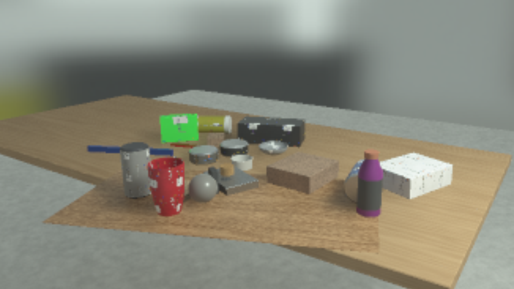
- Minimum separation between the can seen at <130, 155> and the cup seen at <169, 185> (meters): 0.066
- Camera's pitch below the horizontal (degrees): 17
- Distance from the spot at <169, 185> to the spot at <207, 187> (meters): 0.094
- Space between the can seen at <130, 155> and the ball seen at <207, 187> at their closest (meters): 0.106
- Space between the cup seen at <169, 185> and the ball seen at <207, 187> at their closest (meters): 0.016
